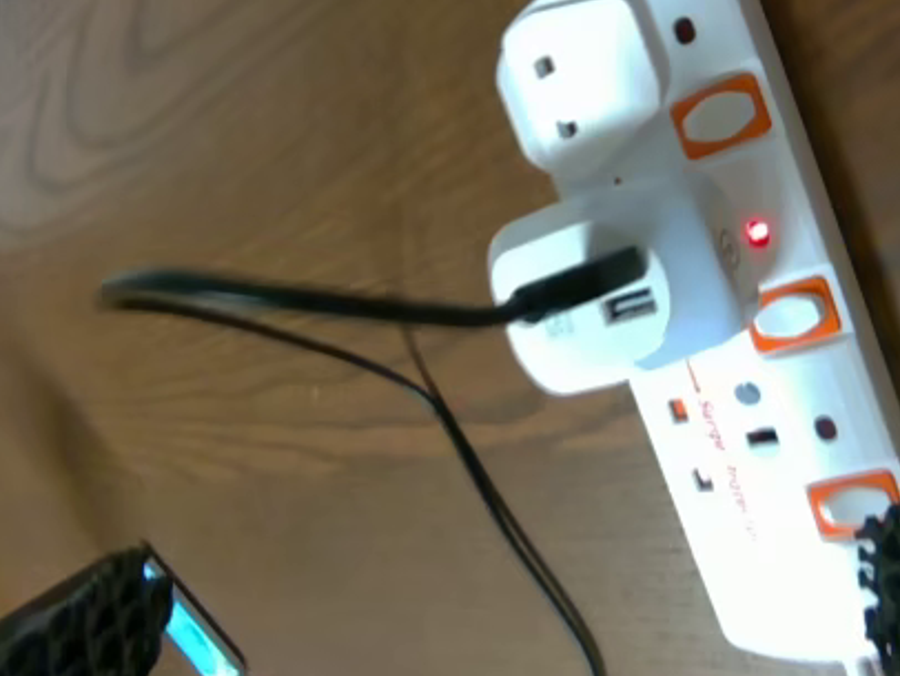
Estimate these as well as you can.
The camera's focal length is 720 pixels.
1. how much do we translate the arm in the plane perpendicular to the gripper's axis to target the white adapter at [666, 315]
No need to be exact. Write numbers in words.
Right: four centimetres, up: zero centimetres
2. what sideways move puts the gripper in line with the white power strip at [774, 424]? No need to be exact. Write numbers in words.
Right: eight centimetres
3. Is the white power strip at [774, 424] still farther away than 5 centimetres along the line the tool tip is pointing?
Yes
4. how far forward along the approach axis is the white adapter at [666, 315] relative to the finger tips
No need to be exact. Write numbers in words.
Eight centimetres
